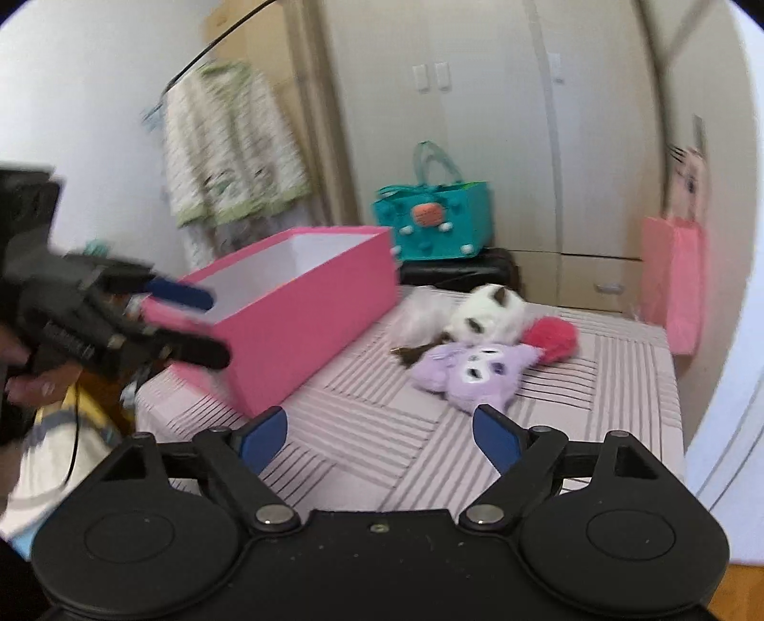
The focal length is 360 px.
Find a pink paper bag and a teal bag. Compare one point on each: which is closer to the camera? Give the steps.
Pink paper bag: at (672, 240), depth ≈ 50.1 cm
Teal bag: at (452, 225), depth ≈ 95.3 cm
Comparison: 50.1 < 95.3
Answer: pink paper bag
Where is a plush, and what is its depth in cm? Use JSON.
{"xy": [481, 374], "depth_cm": 29.5}
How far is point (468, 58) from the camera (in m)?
0.827
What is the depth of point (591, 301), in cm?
104.8
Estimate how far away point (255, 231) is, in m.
1.625
